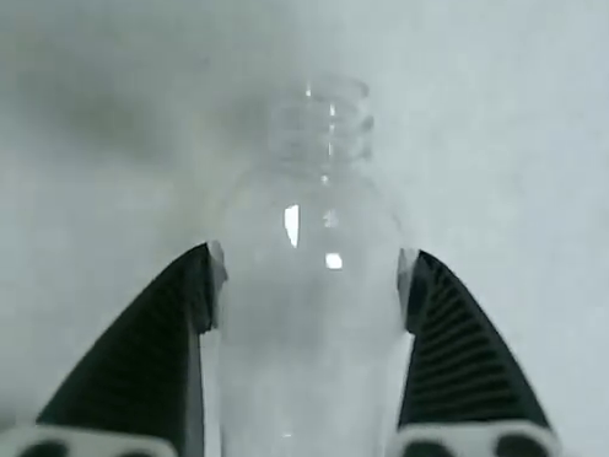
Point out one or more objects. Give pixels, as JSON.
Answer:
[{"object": "uncapped clear bottle", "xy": [317, 184]}]

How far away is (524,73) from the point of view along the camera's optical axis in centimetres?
12.4

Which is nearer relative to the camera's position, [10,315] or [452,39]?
[452,39]

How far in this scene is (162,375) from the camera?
9.4 cm

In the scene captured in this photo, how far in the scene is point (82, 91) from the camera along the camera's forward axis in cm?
13.4

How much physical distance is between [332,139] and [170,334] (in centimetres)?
6.0

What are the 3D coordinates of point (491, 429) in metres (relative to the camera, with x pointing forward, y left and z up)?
(0.080, -0.026, -0.028)

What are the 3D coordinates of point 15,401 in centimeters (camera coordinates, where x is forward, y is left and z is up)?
(20.1, 10.2, -6.1)

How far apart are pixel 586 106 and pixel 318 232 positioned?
0.225ft

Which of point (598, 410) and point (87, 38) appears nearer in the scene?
point (87, 38)

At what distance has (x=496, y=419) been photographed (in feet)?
0.280

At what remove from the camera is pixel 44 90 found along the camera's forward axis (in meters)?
0.135

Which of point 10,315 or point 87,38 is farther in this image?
point 10,315

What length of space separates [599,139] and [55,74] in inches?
5.13

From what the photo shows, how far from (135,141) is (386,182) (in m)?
0.064

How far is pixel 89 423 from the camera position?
8.3cm

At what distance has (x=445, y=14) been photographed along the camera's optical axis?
11.9 cm

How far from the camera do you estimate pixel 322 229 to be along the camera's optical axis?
0.138m
